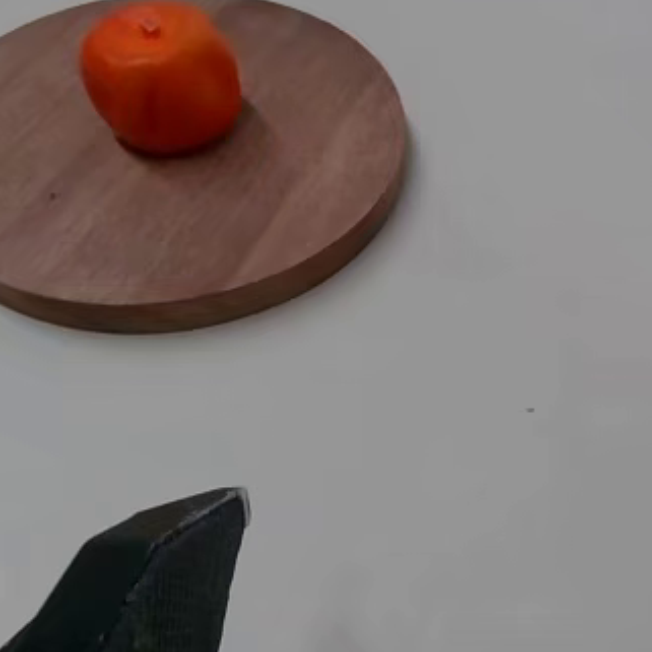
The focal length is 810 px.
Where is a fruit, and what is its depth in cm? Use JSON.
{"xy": [161, 76], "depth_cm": 20.4}
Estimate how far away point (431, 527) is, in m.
0.172
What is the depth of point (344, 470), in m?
0.184
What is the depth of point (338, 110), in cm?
24.1
